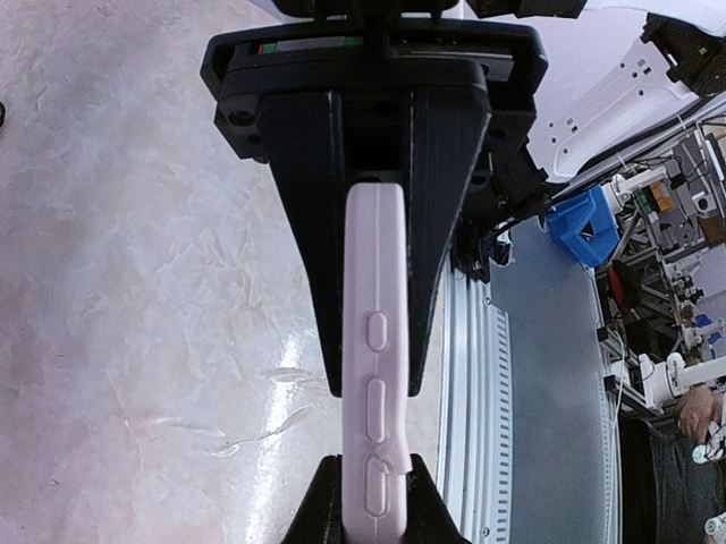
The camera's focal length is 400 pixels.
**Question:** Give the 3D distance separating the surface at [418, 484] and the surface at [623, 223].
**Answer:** Around 4.226 metres, point to point.

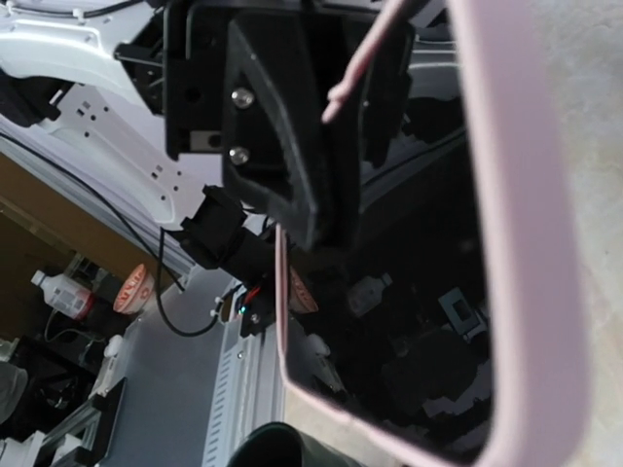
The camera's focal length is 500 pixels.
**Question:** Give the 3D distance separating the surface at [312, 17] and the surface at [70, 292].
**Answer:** Around 0.996 metres, point to point.

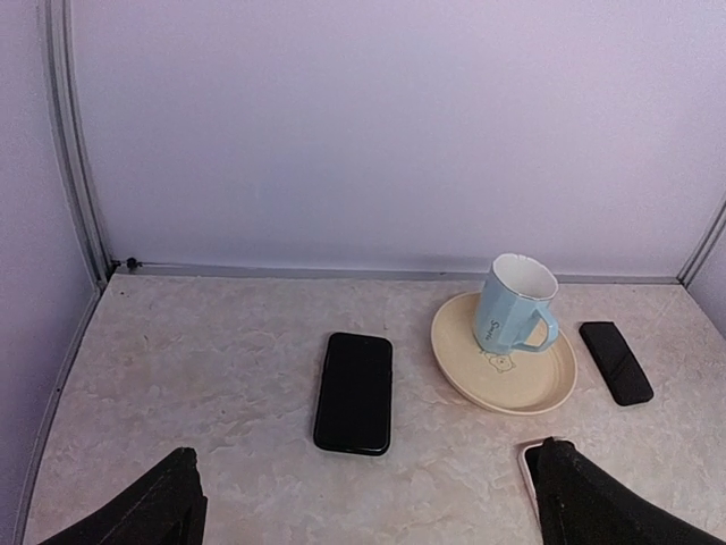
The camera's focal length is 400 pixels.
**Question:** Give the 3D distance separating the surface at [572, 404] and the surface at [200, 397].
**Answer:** Around 0.441 metres, point to point.

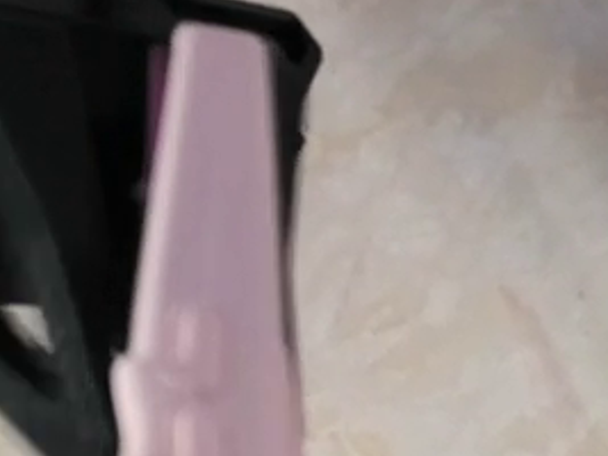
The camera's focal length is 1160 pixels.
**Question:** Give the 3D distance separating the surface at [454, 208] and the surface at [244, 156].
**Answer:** Around 0.308 metres, point to point.

